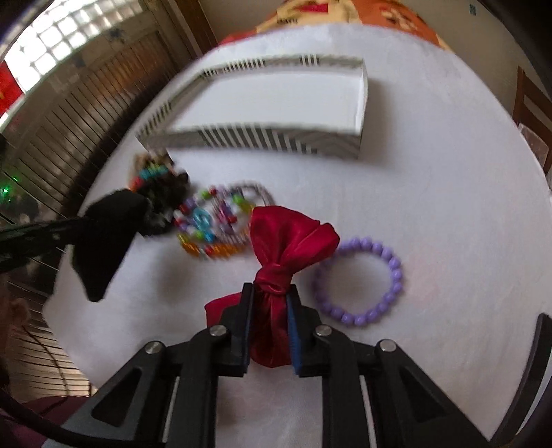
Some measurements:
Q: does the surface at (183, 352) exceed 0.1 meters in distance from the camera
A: Nope
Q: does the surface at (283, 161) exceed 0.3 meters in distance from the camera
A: Nope
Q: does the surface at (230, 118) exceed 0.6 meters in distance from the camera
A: Nope
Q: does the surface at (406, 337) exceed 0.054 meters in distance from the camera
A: Yep
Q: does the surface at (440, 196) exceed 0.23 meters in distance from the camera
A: Nope
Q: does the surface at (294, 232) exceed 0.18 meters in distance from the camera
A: Nope
